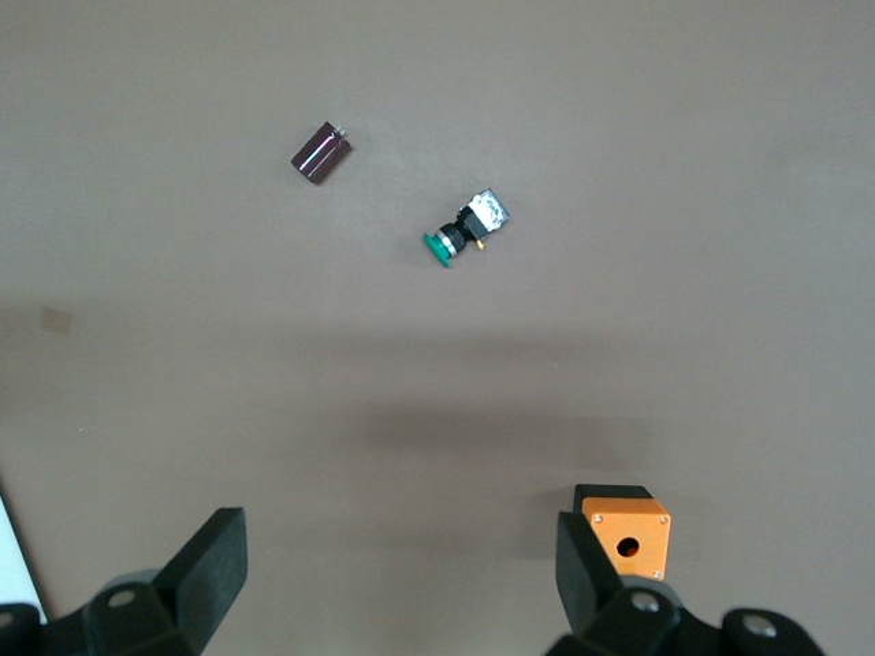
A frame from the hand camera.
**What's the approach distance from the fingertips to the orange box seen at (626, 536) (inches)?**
Roughly 13 inches.

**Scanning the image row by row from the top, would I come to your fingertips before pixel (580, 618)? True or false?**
True.

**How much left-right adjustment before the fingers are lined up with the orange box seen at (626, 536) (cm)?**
Should be 19 centimetres right.

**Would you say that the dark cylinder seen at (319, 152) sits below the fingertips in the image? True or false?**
False.

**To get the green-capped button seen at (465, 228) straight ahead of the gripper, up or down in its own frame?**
Go up.

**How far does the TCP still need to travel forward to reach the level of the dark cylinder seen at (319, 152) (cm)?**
Looks like 34 centimetres.

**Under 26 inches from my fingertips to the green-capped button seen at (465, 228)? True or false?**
True.

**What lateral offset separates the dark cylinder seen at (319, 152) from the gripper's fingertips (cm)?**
I'd say 10 centimetres left.

